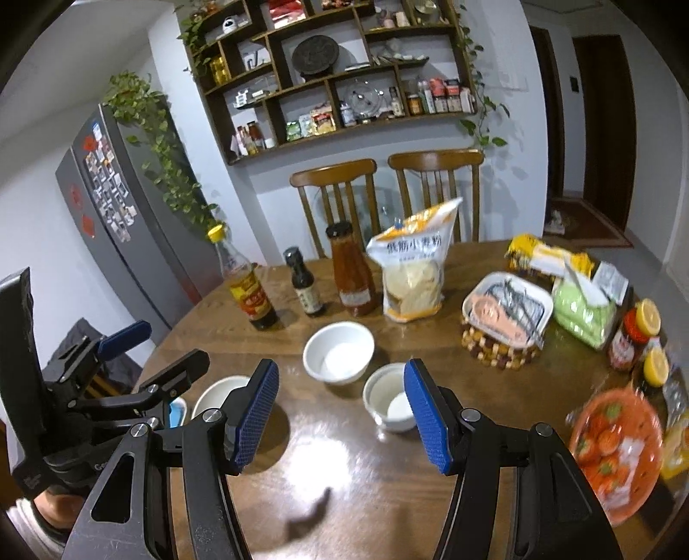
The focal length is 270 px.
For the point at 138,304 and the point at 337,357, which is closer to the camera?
the point at 337,357

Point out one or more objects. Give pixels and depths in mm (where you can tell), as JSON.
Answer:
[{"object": "medium bowl", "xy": [338, 352], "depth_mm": 466}, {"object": "small bowl", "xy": [388, 403], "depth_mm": 364}, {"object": "fridge", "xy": [112, 207]}]

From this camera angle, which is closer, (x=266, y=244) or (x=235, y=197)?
(x=235, y=197)

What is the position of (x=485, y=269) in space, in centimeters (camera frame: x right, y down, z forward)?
(33.0, -5.9, 54.7)

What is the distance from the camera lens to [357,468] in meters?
0.305

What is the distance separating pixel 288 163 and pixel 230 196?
0.378 meters

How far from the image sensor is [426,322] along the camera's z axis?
47.7 cm

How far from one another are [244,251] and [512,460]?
170.0 cm

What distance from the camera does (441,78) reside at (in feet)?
2.905

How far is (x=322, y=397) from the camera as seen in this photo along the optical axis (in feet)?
1.342

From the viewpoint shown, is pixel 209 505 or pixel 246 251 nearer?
pixel 209 505

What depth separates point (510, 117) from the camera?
3.024 ft

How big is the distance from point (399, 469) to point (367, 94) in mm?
1371

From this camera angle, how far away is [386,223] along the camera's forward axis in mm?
1485

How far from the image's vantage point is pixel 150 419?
96mm

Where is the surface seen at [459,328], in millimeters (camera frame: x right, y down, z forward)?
(212, 61, 446)

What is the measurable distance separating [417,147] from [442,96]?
0.333 metres

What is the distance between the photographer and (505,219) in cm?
131.2
